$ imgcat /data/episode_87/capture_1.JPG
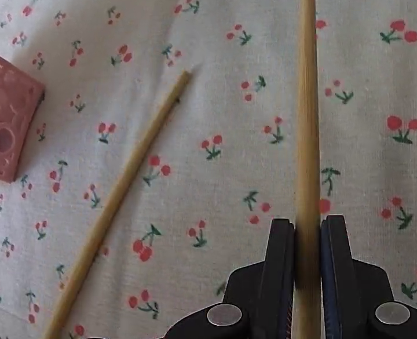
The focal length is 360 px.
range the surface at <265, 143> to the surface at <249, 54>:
4.5 cm
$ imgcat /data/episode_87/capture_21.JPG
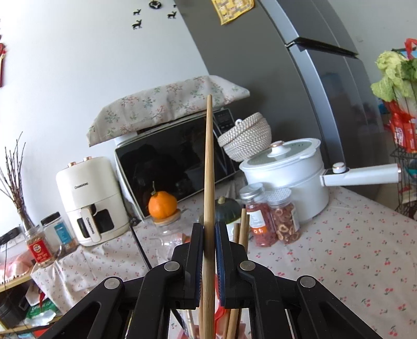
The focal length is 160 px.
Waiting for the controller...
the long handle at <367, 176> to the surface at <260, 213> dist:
26.3 cm
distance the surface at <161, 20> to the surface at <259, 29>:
72.6 cm
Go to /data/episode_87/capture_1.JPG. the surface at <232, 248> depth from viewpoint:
17.7 cm
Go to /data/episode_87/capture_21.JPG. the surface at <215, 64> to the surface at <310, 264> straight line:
100.3 cm
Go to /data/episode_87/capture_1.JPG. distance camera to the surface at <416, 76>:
15.6 cm
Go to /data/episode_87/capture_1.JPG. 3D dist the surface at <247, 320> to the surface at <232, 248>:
10.0 cm
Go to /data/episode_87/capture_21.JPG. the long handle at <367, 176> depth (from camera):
31.4 cm
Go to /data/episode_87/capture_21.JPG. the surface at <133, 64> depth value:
86.6 cm
